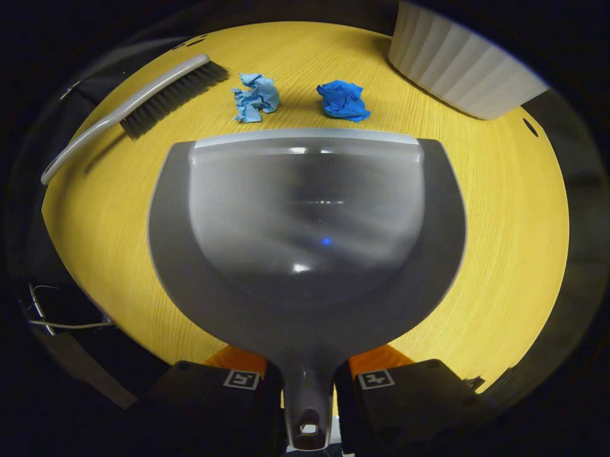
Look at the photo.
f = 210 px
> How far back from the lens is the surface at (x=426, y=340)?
12.8 cm
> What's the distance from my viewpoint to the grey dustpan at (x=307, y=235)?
13.4 cm
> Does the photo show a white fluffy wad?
no
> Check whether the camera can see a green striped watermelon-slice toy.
no
